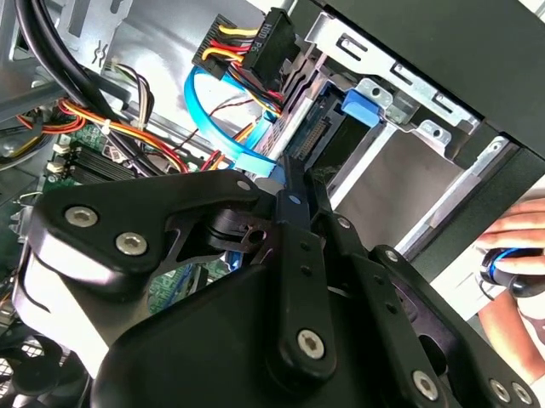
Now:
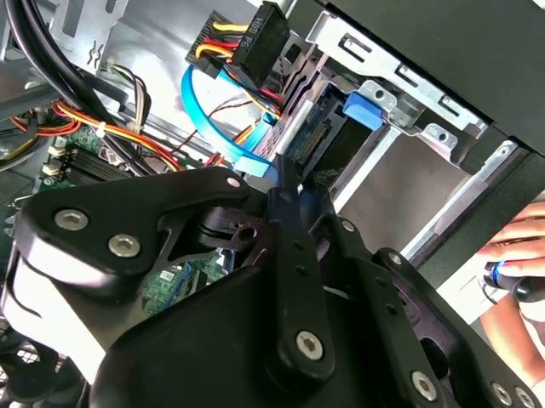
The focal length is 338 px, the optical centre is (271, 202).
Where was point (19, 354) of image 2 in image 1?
[23, 348]
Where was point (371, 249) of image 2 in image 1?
[368, 246]
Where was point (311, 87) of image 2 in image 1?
[310, 86]
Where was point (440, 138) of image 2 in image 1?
[435, 135]
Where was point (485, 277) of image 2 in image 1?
[482, 273]
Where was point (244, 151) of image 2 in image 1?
[245, 149]
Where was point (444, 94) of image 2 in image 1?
[437, 92]
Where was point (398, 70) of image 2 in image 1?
[394, 69]
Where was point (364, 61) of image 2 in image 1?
[360, 60]
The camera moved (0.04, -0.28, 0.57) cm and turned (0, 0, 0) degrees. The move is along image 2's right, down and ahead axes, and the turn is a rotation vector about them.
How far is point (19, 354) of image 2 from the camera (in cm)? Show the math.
Same point in image 1: (23, 348)
Lens distortion: small
With the camera's turn undone = (23, 348) rotated by (0, 0, 0) degrees = (23, 348)
Shift in y = 348 - 354 = -6 px, too small to triangulate
Depth by eye ≈ 31.6 cm
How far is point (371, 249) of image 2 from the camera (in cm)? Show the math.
Same point in image 1: (368, 246)
Lens distortion: small
With the camera's turn undone = (368, 246) rotated by (0, 0, 0) degrees = (368, 246)
Shift in x = 368 - 371 = -3 px, too small to triangulate
Depth by eye ≈ 23.2 cm
